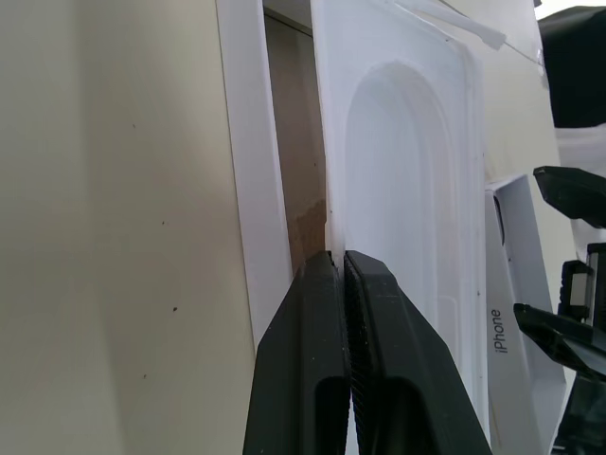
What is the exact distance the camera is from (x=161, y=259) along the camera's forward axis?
10.6 cm

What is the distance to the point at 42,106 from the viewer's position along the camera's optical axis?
0.293ft

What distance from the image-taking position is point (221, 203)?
122mm

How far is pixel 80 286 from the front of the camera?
0.091m

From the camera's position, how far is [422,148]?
155 millimetres

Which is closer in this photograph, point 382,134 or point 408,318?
point 408,318

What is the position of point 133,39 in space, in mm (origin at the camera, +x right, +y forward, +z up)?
(-49, 107, 56)

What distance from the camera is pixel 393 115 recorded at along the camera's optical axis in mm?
143

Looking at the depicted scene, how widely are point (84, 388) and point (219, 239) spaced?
5.3 cm

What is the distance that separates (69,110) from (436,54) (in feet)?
0.429

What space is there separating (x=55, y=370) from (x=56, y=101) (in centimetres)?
6.5

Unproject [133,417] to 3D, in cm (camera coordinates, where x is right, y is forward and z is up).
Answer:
(-4.4, 9.6, -4.8)

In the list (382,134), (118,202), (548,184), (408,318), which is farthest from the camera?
(548,184)

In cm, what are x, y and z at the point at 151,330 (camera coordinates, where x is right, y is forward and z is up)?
(-4.2, 10.2, -2.7)

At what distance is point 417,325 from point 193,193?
0.255ft

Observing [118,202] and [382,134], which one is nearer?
[118,202]

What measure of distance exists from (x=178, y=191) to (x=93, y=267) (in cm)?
3.2

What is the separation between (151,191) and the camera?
10.6cm

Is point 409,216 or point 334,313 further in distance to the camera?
point 409,216

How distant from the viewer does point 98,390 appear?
91 millimetres

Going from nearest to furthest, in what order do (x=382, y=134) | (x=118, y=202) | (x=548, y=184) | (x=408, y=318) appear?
(x=408, y=318) < (x=118, y=202) < (x=382, y=134) < (x=548, y=184)

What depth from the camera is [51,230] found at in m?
0.088

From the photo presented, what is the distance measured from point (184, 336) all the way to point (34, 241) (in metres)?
0.046
